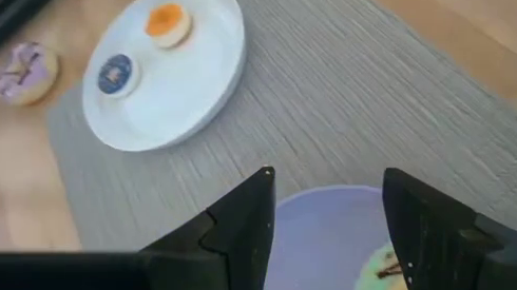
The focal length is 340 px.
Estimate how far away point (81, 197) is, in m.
0.352
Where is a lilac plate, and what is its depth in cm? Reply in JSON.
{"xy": [330, 230], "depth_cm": 24.8}
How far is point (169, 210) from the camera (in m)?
0.310
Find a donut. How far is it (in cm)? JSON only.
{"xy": [25, 79], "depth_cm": 41.3}
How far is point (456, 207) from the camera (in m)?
0.077
